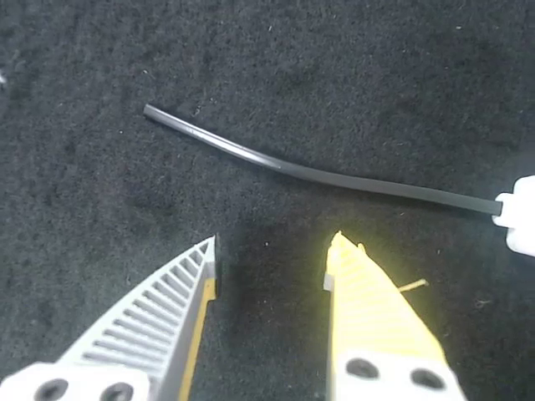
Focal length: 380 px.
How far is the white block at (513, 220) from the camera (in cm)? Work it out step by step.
True span ≈ 2.2 cm
Edges: (513, 186), (513, 251)
Span in the image = 251 - 186 = 65 px
Depth = focal length × true span / span in the image = 380 × 2.2 / 65 = 12.9 cm
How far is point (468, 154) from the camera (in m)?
0.135
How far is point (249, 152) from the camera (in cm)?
13.3
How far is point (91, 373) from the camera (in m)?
0.070
